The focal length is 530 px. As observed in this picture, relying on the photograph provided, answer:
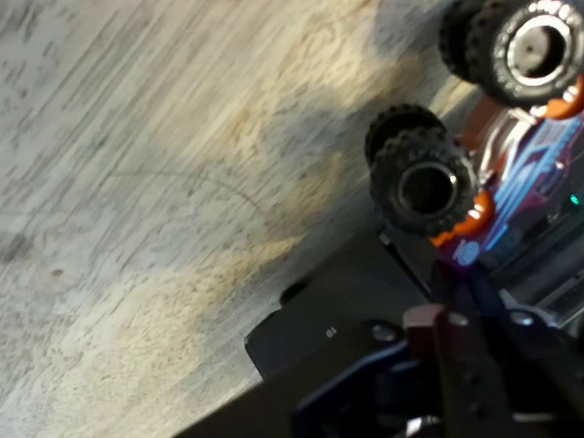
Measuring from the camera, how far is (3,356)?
0.635 ft

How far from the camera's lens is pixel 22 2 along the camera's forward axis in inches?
4.36

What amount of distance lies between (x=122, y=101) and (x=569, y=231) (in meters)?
0.142

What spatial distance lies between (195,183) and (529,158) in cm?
9.9

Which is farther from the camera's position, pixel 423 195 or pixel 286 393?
pixel 423 195

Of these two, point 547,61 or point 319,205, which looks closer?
point 547,61

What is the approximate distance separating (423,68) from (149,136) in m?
0.091

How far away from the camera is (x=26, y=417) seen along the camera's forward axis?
232mm

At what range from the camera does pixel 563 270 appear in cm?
17.2

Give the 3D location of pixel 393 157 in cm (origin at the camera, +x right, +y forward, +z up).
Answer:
(2.5, 13.0, 1.5)

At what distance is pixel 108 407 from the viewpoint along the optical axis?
0.258 metres

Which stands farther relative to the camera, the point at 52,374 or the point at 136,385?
the point at 136,385

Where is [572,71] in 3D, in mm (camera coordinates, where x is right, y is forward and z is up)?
(66, 119, 35)

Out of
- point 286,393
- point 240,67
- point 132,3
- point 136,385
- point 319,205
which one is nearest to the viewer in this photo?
point 286,393

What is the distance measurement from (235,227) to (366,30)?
0.083 metres

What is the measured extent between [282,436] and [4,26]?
9.4 cm

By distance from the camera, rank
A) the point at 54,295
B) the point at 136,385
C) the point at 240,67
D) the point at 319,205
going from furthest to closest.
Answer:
the point at 136,385 > the point at 319,205 > the point at 54,295 > the point at 240,67

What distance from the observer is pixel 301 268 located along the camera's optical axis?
0.789 ft

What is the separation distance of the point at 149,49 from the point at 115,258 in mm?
77

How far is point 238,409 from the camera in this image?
0.096 m

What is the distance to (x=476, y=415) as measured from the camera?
0.083m

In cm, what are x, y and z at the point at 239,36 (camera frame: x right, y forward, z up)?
(-1.3, 13.7, 4.6)

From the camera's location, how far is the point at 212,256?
8.03 inches
